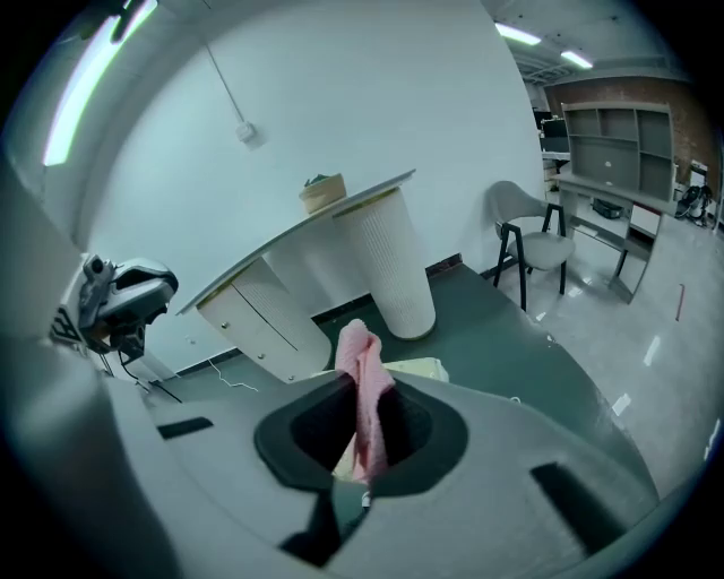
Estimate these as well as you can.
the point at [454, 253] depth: 117.2 centimeters
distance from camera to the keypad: not found
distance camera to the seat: 32.8 centimeters
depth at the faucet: not found
